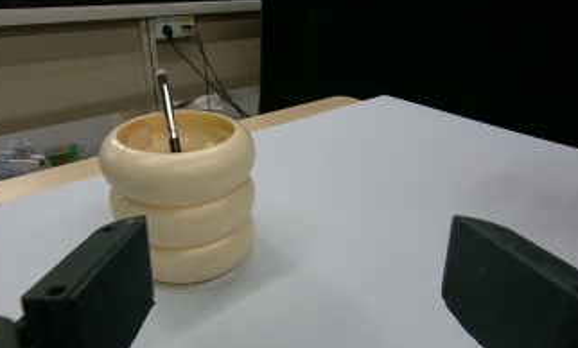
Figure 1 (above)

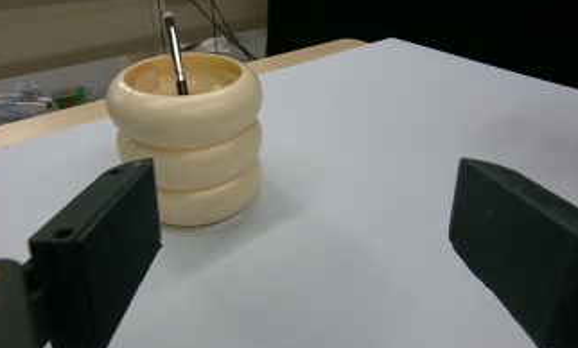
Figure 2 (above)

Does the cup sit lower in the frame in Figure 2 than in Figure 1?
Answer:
No
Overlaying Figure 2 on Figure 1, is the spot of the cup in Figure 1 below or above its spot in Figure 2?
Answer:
Below
